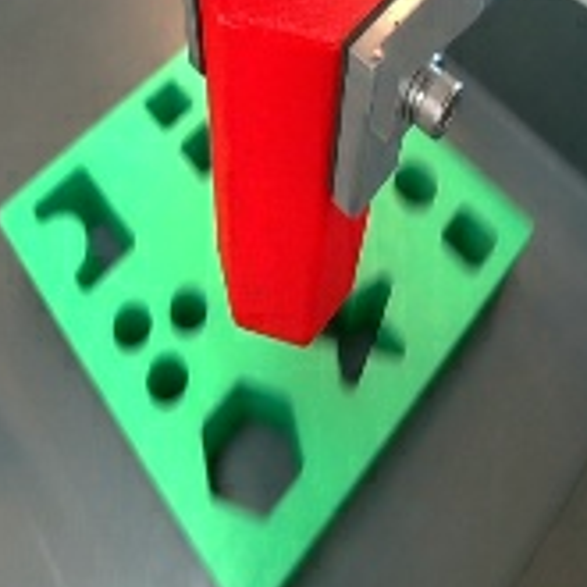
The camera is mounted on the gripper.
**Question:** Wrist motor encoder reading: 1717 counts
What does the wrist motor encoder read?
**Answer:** 1717 counts

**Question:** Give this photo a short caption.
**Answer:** Gripper holding a peg above a shape board

**Question:** If you stretched a string from the surface at <136, 499> straight to the surface at <496, 371>, how long would it be in mm?
**Answer:** 222 millimeters

**Question:** Estimate depth: the green board located at <432, 289>. Use mm.
**Answer:** 315 millimeters

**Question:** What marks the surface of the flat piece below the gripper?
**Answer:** Cut-out holes of various shapes

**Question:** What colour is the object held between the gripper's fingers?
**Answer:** The held object is red.

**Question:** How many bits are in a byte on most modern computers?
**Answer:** Eight bits

